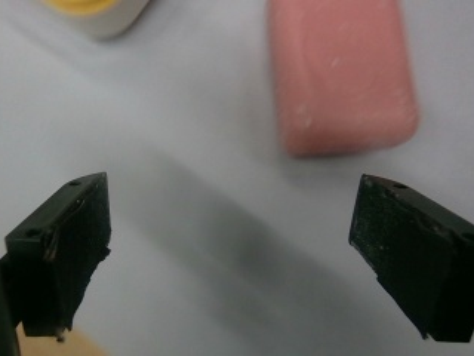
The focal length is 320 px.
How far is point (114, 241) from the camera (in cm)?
15.8
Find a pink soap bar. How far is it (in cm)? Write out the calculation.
Position in the image: (347, 110)
Edges: (274, 79), (408, 67)
Span in the image = sqrt((408 - 274)^2 + (79 - 67)^2) = 135 px
Physical span: about 5.3 cm
Distance = focal length * physical span / span in the image = 320 * 5.3 / 135 = 12.6 cm
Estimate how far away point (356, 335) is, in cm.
14.1
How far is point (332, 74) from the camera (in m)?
0.13
